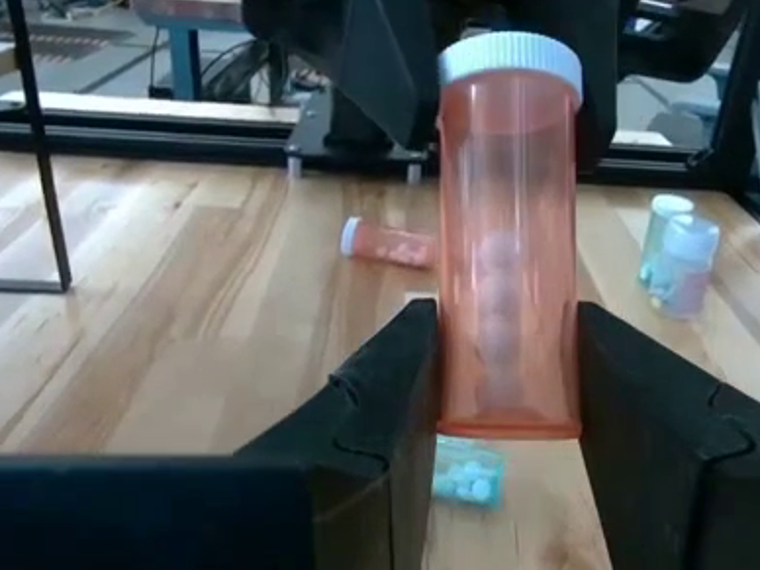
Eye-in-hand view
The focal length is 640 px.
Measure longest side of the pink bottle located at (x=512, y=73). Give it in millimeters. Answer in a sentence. Along its longest axis, the pink bottle located at (x=512, y=73) measures 65 millimeters.
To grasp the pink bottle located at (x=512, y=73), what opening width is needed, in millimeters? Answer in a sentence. The estimated width of the pink bottle located at (x=512, y=73) is 21 millimeters.
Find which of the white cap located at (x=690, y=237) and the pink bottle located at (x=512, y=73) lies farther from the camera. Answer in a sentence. Between the white cap located at (x=690, y=237) and the pink bottle located at (x=512, y=73), the more distant from the lens is the white cap.
